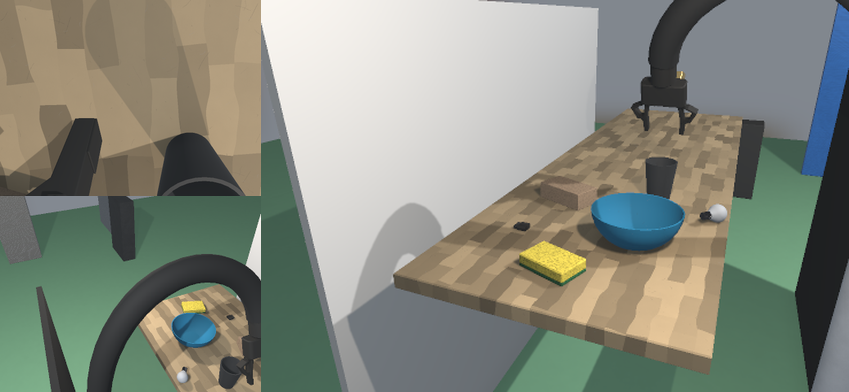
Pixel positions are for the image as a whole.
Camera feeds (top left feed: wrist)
Operator: If I wanted my jaws lined up with the cup, how far would I slide sideways? [cm] Just the number. Count right as positive.
Robot: 2
Operator: fingertips to the cup, forward component along the gripper's pointing direction only? [cm] Just the number.
Robot: 3
